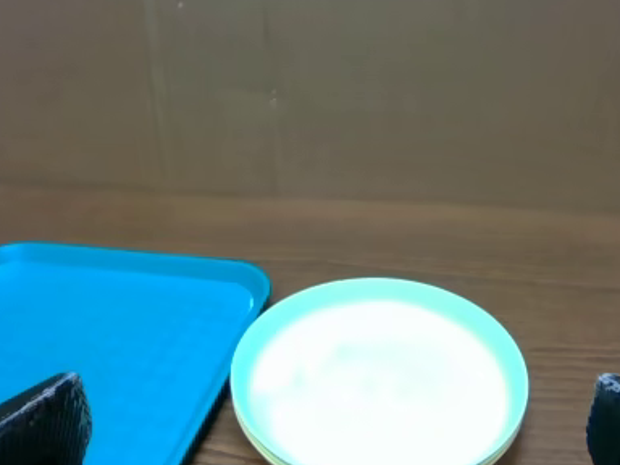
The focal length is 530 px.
Q: What distance lies between the glossy round plate near x=378, y=380 and the tips of the gripper in inches? No need to be exact. Number only.
A: 10
Q: What distance lies between the tray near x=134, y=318 and the tips of the gripper in inches? No need to be exact. Number only.
A: 15
